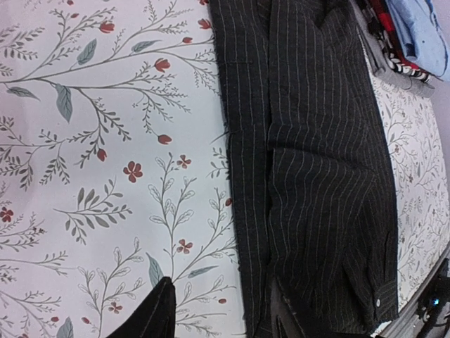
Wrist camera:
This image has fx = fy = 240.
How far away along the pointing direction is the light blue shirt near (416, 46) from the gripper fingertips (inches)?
About 10.1 inches
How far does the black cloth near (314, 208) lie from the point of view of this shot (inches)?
About 9.7 inches
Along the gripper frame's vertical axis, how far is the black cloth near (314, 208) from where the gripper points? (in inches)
2.4 inches down
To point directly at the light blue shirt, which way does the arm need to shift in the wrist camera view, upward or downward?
Up
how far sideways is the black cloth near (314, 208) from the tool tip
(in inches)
3.9 inches to the right
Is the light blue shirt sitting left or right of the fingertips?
Right
